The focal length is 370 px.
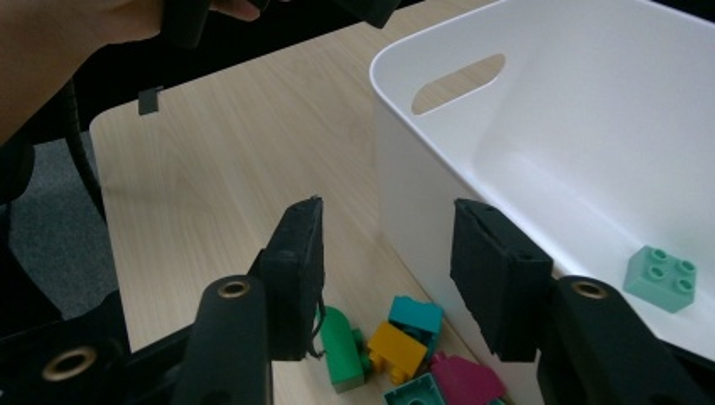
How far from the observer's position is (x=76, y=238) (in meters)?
1.055

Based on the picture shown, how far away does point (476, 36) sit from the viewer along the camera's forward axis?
22.9 centimetres

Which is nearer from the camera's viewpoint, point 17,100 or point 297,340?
point 297,340

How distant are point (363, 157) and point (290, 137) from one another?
0.081 m

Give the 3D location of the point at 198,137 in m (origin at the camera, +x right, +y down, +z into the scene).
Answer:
(-0.166, -0.068, 0.384)

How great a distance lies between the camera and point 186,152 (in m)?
0.371

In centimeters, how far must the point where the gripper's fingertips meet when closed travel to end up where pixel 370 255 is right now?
18.2

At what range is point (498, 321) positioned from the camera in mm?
70

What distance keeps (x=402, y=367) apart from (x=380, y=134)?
13.3 centimetres

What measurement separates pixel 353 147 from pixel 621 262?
242 mm

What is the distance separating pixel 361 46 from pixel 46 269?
3.552ft

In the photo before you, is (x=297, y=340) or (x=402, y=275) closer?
(x=297, y=340)

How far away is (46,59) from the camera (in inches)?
8.66

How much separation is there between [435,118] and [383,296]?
13.4cm

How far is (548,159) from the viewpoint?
0.313 m

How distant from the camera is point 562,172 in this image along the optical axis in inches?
12.18

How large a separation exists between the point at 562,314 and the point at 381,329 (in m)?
0.175

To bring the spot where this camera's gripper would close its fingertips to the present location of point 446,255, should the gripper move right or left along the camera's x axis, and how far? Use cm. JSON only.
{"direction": "right", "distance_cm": 3.8}

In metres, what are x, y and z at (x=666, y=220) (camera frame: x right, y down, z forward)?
(0.220, 0.013, 0.258)

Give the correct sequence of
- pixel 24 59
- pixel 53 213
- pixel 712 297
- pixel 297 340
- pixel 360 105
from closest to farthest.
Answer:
pixel 297 340 < pixel 24 59 < pixel 712 297 < pixel 360 105 < pixel 53 213

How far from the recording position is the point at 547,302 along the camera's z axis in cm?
6.8

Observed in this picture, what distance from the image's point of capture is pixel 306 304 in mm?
76

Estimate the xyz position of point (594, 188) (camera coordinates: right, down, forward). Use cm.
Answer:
(19.2, -1.1, 29.5)

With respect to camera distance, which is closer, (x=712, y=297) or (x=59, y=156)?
(x=712, y=297)

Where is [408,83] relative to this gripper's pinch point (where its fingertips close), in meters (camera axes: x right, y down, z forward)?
(0.023, -0.079, 0.111)

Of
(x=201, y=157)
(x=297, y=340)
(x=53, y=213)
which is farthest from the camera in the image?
(x=53, y=213)

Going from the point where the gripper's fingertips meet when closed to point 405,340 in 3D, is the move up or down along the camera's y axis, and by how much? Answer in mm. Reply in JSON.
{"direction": "down", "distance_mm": 77}
